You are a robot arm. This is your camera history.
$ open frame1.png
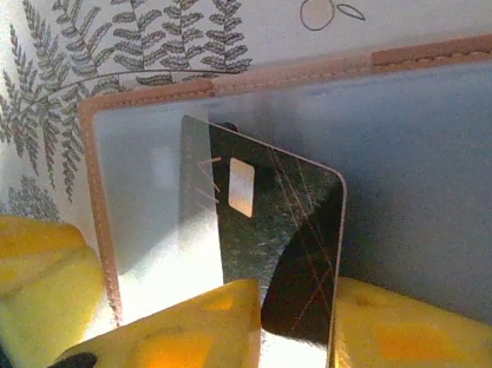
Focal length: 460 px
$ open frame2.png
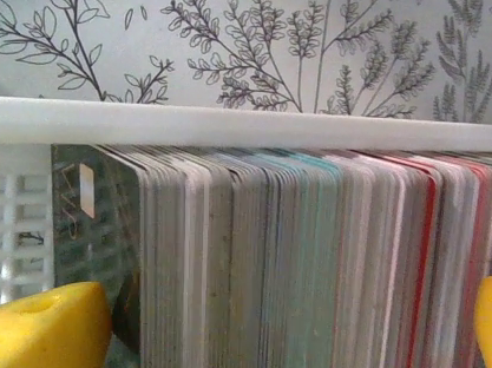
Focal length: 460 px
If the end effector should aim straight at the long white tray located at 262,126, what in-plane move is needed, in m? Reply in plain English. Shift 0.007 m left and 0.027 m up.
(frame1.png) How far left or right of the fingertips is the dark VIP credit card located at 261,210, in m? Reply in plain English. 0.007 m left, roughly.
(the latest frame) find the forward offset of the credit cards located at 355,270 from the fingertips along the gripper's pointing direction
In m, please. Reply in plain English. Approx. 0.012 m.
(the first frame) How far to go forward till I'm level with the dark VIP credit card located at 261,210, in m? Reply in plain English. I'd say 0.010 m.
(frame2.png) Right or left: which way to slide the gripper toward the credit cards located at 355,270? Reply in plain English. Right!
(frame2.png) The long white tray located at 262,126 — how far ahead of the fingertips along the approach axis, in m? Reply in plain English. The long white tray located at 262,126: 0.026 m.
